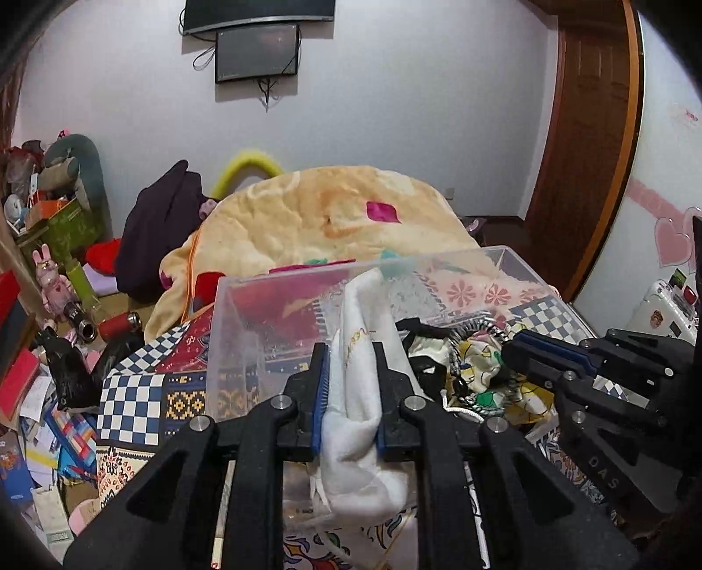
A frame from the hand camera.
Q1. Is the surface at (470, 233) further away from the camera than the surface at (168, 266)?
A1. yep

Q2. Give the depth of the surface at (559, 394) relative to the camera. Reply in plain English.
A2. It's 88 mm away.

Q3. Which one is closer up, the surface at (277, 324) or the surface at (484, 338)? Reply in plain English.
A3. The surface at (484, 338) is closer.

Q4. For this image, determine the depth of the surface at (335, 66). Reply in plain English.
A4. About 1040 mm from the camera.

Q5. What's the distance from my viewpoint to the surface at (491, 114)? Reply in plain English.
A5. The camera is 1399 mm from the surface at (491, 114).

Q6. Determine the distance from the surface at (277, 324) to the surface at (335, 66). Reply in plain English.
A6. The distance is about 1404 mm.

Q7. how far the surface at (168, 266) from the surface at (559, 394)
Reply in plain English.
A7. My estimate is 647 mm.

